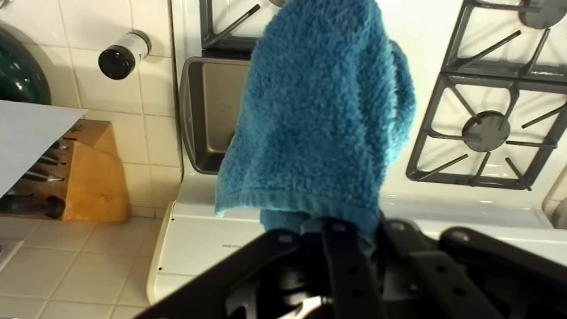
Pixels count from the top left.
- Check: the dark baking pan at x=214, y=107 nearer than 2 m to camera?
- Yes
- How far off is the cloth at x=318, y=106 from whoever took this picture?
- 0.138 m
